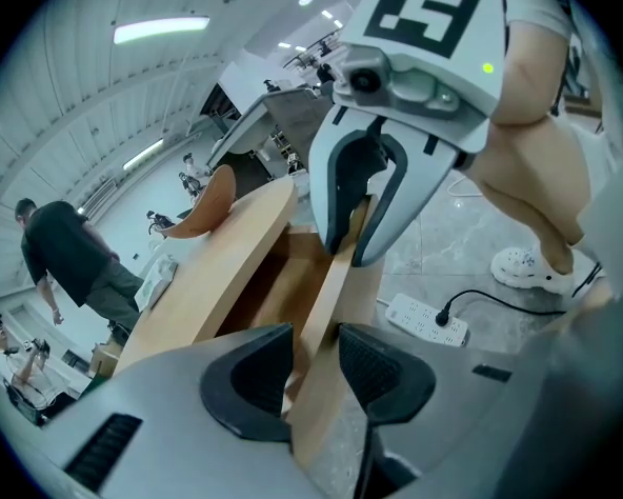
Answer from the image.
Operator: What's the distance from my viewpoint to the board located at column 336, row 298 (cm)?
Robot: About 10.5 centimeters
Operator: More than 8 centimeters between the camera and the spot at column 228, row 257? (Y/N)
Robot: Y
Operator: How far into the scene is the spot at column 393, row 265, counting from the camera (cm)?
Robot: About 54.9 centimeters
